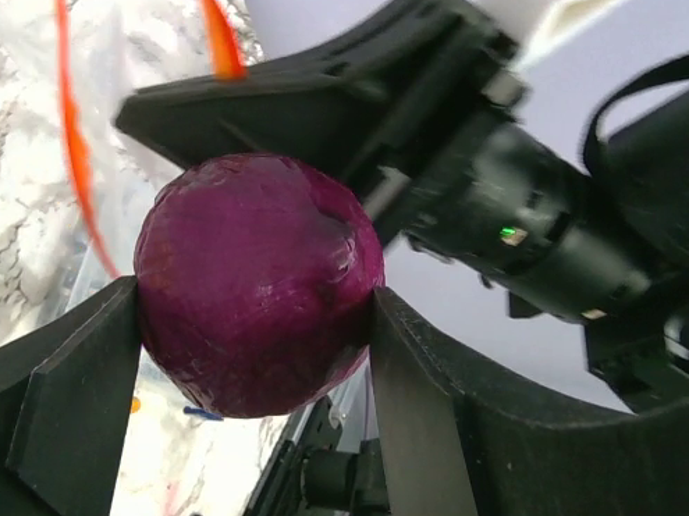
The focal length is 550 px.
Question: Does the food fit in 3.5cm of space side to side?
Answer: no

